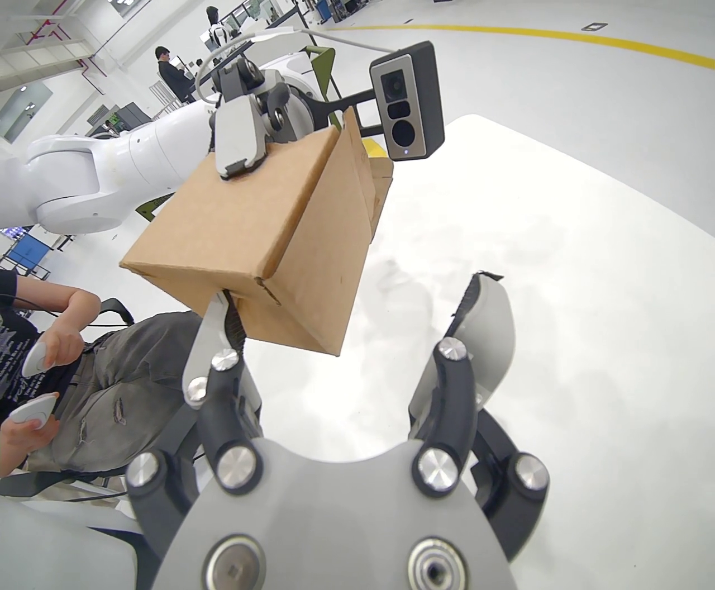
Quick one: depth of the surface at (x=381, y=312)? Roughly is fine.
Approximately 36 cm
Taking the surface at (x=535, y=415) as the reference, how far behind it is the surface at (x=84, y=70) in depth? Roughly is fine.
Approximately 310 cm
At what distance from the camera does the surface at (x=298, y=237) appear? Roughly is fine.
Approximately 10 cm
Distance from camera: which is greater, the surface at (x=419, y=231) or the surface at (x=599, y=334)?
The surface at (x=419, y=231)
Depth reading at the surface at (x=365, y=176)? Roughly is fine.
Approximately 17 cm
